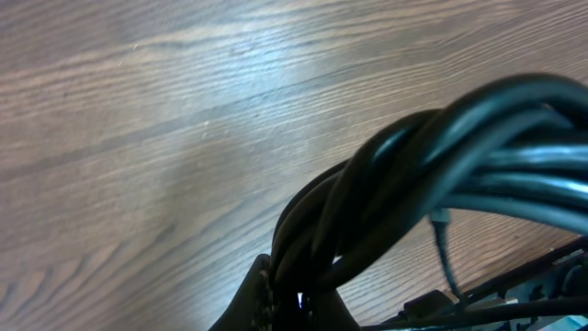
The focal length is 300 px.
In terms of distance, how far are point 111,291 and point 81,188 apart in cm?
10.1

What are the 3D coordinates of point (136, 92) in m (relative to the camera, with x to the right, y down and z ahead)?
(-0.140, -0.065, 0.262)

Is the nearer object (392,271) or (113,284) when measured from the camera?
(113,284)

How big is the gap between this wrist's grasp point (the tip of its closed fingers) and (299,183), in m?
0.208

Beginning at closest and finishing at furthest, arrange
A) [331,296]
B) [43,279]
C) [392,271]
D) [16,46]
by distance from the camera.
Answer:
[331,296] → [16,46] → [43,279] → [392,271]

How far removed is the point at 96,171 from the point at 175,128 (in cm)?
7.9

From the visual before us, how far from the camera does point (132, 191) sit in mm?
271

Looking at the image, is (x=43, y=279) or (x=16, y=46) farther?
(x=43, y=279)

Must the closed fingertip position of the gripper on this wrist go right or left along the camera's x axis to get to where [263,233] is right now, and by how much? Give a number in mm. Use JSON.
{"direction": "left", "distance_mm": 31}

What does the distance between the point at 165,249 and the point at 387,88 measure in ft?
0.893

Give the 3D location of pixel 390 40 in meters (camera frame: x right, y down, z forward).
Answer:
(0.097, -0.128, 0.304)

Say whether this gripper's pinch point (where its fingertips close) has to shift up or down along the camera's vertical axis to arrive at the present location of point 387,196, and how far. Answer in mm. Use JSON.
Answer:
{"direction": "up", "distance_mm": 26}

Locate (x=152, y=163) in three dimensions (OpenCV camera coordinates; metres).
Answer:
(-0.130, -0.003, 0.272)

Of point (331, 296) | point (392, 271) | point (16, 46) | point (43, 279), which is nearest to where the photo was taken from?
point (331, 296)

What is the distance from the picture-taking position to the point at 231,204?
291mm

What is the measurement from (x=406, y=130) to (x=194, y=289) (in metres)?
0.285

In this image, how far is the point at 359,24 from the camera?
29.5 centimetres

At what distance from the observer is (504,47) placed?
332 mm

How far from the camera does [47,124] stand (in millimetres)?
251

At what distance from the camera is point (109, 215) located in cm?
26.9

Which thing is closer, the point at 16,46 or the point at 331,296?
the point at 331,296

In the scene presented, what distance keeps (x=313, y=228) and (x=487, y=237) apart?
14.20 inches

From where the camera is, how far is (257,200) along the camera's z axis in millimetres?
296

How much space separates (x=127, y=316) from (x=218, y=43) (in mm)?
272

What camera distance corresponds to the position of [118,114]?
0.856ft

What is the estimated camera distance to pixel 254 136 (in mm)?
288

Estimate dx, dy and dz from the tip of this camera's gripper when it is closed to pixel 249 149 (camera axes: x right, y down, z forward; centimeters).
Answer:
(-4.3, -5.0, 19.3)
